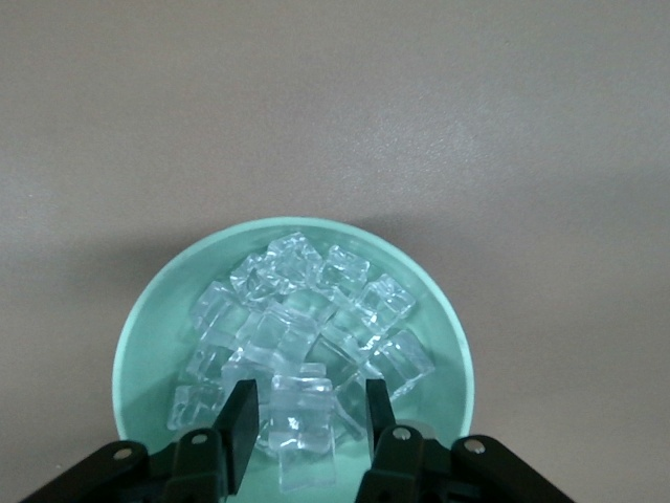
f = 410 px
> How far away from the viewer does the spot at pixel (386, 356) sit?
The spot at pixel (386, 356) sits 17.7 centimeters from the camera.
> Compared with the spot at pixel (531, 277), is the spot at pixel (199, 300) closer to the camera?
yes
> Is the spot at pixel (440, 216) less than 42 centimeters away from where the picture was taken?
yes
> Check whether the distance from the camera to the spot at pixel (588, 136) is below 10 centimeters.
no
> Would you say the spot at pixel (511, 378) lies more than 40 centimeters from where the camera is?
no
> Is the camera more than 10 centimeters away from the spot at pixel (22, 107)?
yes
> What's the spatial distance between the spot at pixel (588, 136) and the spot at pixel (199, 300)?
The 3D distance between the spot at pixel (588, 136) and the spot at pixel (199, 300) comes to 19.5 centimeters.
> distance from the spot at pixel (22, 107) to the spot at pixel (511, 378)?
The vector from the spot at pixel (22, 107) to the spot at pixel (511, 378) has a length of 27.2 centimeters.
